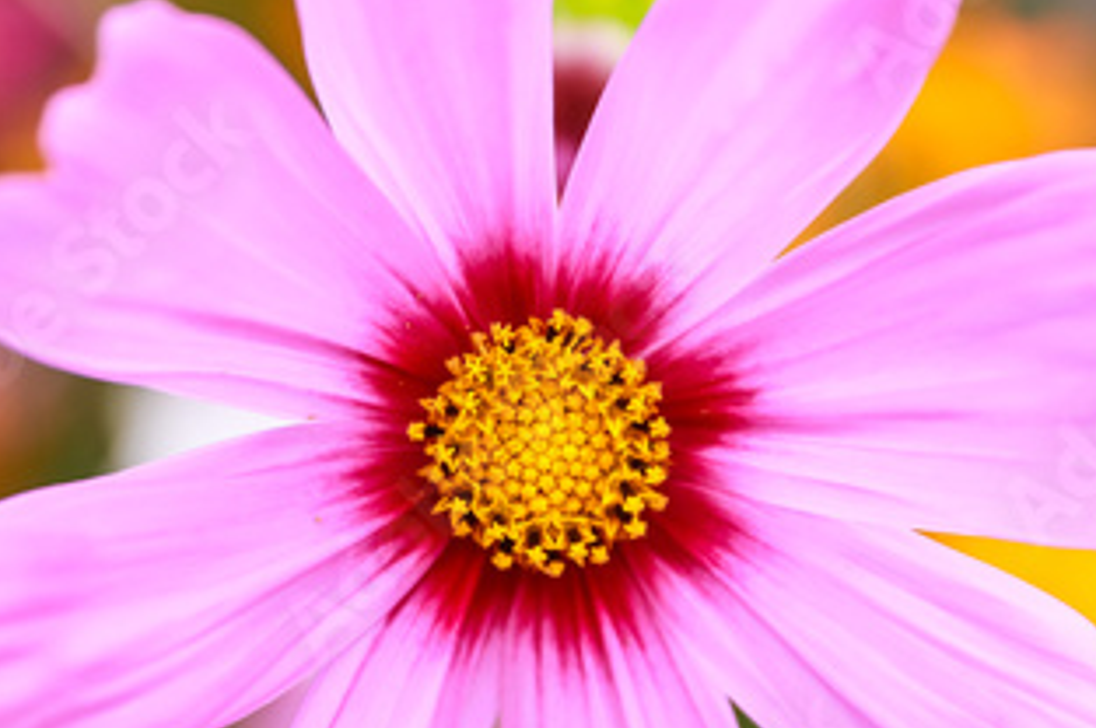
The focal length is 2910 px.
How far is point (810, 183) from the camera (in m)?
0.171
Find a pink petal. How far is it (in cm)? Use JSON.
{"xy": [1020, 355], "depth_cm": 17.2}
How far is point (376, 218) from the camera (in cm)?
17.2
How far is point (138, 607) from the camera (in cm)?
17.0
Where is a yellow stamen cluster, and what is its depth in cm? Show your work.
Position in the image: (544, 446)
Edge pixels: (502, 323), (586, 565)
Size in the image = sqrt((586 - 502)^2 + (565 - 323)^2) = 256 px
Real size: about 1.6 cm
Depth = focal length * real size / size in the image = 2910 * 1.6 / 256 = 18.2 cm
